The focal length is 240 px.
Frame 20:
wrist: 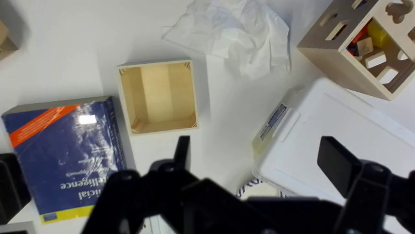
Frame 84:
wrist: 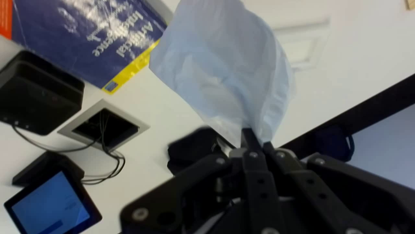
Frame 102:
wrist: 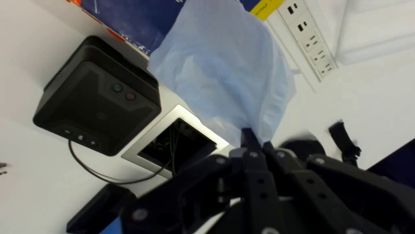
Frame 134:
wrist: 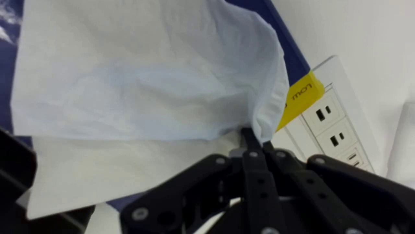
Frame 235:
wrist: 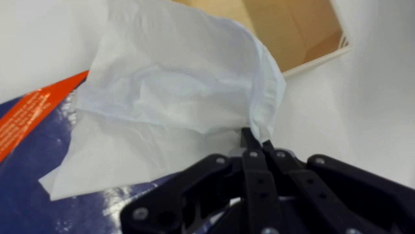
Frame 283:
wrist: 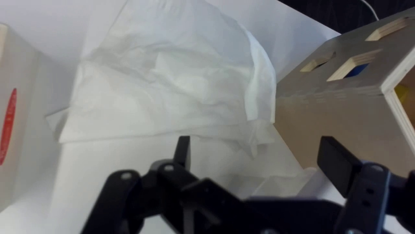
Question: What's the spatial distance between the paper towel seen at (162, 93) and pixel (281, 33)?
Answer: roughly 17.2 cm

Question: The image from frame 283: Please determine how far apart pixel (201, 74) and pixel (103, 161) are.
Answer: They're about 12.1 cm apart.

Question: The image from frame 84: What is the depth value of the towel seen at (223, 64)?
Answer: It's roughly 15.6 cm from the lens.

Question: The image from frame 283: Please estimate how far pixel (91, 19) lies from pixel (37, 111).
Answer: It's about 9.3 cm.

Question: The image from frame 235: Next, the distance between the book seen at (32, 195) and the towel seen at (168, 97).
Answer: Somewhere around 13.2 cm.

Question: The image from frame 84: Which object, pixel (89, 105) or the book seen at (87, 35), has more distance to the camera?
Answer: Pixel (89, 105) is deeper.

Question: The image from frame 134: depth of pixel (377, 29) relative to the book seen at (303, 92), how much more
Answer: by 4.5 cm

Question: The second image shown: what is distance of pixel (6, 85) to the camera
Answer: About 37.2 cm.

